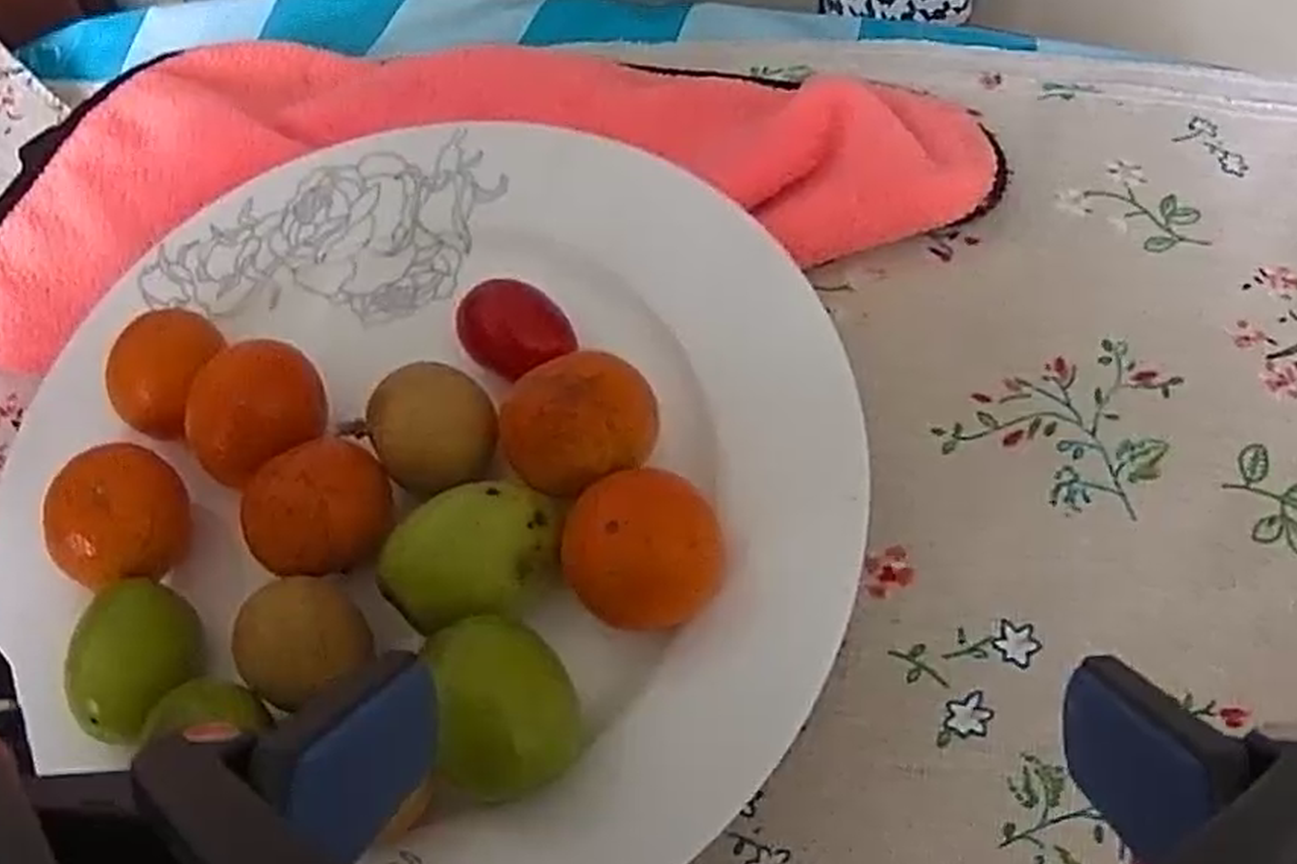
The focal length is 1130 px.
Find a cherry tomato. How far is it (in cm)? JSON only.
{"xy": [506, 325], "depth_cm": 23.7}
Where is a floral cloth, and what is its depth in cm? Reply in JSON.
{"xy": [1274, 401], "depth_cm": 24.6}
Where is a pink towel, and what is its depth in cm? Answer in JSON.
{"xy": [843, 167], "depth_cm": 27.5}
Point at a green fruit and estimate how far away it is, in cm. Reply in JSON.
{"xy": [506, 702], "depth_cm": 18.6}
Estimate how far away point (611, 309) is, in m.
0.26
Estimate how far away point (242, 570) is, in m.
0.23
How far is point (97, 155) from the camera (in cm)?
28.1
